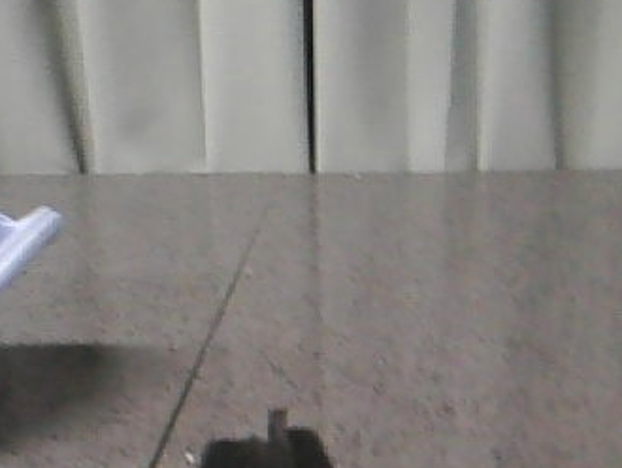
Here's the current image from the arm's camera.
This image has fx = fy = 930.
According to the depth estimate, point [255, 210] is 68.3 cm from the camera.
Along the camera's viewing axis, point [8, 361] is 48.0 cm out.
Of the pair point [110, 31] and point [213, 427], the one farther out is point [110, 31].
